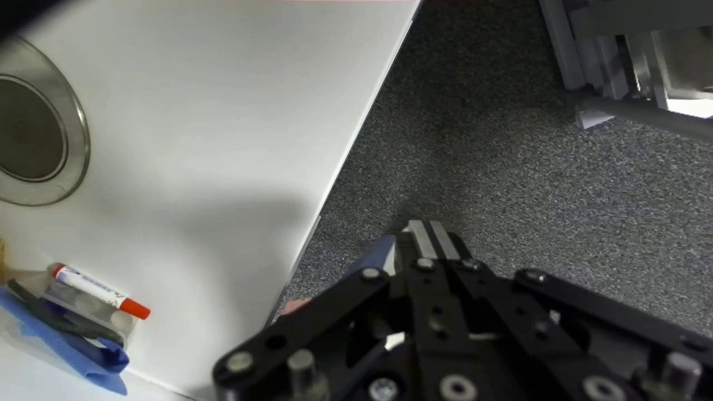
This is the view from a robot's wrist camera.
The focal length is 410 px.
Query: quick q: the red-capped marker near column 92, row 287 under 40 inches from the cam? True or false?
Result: True.
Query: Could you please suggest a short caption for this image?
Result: Gripper beside a white work surface
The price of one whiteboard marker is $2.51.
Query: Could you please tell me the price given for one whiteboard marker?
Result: The price given for one whiteboard marker is $2.51.
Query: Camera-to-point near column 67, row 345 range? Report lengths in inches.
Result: Approximately 18.9 inches.
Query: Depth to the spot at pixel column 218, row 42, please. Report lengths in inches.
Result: Approximately 17.0 inches.
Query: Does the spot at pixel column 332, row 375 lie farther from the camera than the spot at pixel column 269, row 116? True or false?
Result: False.
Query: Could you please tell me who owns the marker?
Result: I'm afraid the photo can't show who owns the marker.
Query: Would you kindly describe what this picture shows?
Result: A black mechanical gripper is seen from above beside a white surface holding a round metal-rimmed object, a marker and a blue item, with dark grey speckled flooring next to it.
